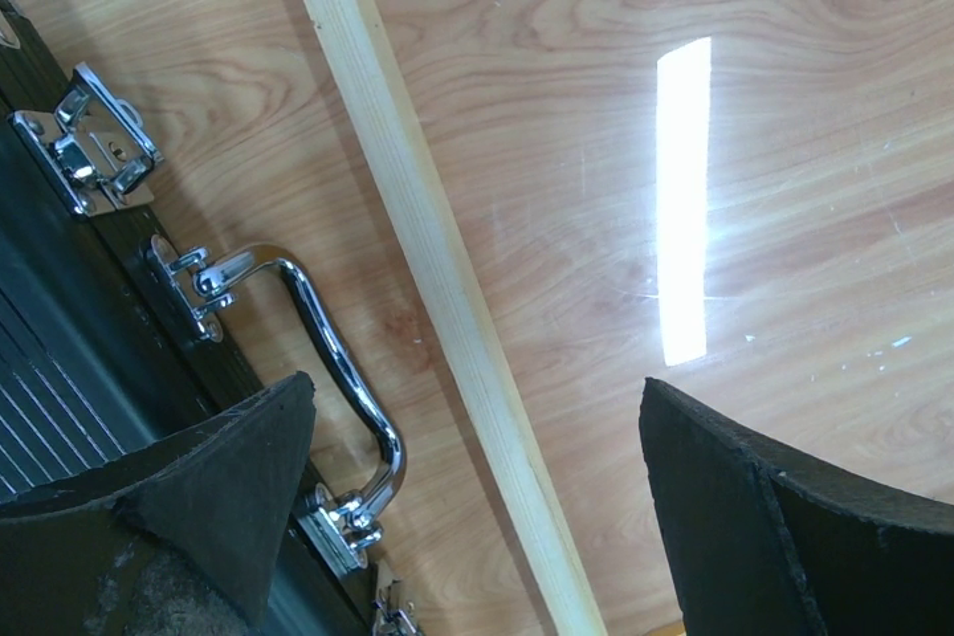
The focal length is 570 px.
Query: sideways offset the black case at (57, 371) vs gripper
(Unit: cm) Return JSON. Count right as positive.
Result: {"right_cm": -10.2}
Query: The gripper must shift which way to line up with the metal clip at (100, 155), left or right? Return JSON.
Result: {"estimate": "left"}
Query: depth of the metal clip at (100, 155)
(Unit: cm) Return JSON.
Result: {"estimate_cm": 14.7}
